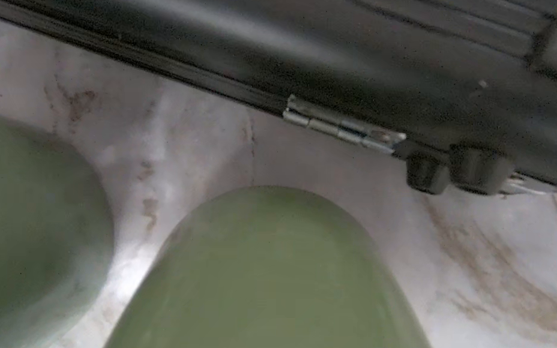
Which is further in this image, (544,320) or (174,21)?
(544,320)

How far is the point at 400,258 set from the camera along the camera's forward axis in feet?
0.481

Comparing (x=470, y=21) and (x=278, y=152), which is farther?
(x=278, y=152)

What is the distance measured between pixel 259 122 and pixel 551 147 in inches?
3.50

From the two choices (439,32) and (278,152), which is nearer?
(439,32)

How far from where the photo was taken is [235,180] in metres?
0.147

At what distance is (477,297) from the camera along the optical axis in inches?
5.77

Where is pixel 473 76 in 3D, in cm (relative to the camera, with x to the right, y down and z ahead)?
(4.1, -1.9, 8.7)

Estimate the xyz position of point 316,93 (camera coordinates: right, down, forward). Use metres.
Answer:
(0.009, -0.018, 0.100)

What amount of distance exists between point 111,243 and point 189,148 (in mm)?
42

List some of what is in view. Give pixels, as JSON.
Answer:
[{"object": "green canister", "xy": [261, 286]}]

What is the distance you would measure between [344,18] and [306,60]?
11 mm

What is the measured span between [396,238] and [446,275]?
0.022 metres

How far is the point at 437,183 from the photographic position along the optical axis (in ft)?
0.419

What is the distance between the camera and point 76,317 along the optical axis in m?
0.133

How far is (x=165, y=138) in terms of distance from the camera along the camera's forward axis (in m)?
0.147

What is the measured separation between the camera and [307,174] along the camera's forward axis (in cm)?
14.7

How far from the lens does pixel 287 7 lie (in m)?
0.088
